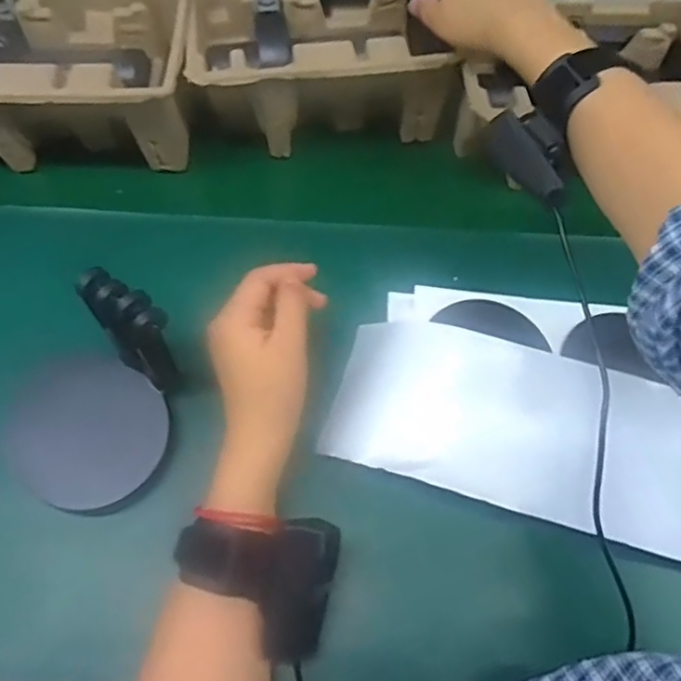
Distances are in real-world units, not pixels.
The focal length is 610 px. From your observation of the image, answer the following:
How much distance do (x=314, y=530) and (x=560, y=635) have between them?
0.202 metres

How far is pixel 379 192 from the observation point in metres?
0.612

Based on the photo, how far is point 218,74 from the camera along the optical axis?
45.7cm

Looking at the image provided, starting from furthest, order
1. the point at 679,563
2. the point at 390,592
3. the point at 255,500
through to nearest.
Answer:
the point at 390,592, the point at 679,563, the point at 255,500

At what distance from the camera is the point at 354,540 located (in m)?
0.471

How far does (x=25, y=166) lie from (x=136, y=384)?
0.248m

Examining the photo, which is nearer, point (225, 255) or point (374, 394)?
point (374, 394)

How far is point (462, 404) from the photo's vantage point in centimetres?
41.3

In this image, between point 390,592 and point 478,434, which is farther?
point 390,592

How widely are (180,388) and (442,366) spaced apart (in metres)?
0.188

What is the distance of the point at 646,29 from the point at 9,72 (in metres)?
0.528

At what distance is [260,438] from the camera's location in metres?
0.362

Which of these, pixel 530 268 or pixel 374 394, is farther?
pixel 530 268

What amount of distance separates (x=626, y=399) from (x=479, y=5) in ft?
0.970

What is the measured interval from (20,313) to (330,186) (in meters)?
0.306

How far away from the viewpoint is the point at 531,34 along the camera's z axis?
1.242ft

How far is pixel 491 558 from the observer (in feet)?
1.486

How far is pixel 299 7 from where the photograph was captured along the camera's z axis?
1.676 feet

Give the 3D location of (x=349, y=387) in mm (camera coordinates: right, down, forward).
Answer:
(7, 33, 440)

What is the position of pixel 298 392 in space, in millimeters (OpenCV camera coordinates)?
(-25, 31, 375)

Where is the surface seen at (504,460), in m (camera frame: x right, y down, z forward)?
(0.107, 0.077, 0.406)

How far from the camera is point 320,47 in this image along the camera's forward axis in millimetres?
472

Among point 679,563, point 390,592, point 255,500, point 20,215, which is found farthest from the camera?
point 20,215
